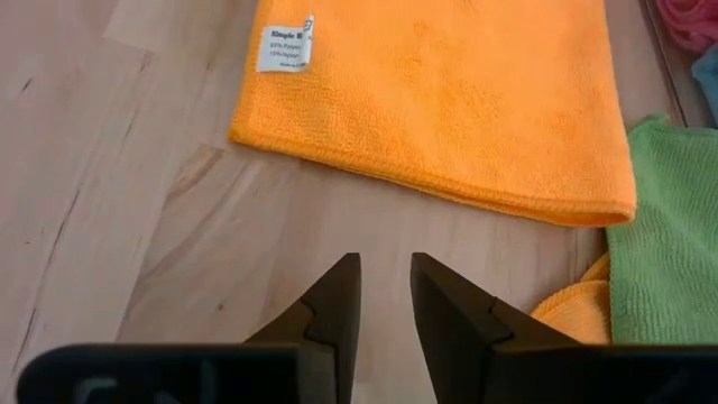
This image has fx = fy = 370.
Which way should the gripper move sideways to bump into the white label at 285,43, left or right, from the camera's view?
Answer:
left
The green towel at 664,246 gets reached by a sideways scan starting at the image centre if the scan goes which way, left or right?
Answer:
right
When listing objects in order starting from the image's right edge, does the white label at 285,43 come after or before the gripper?
Answer:
after
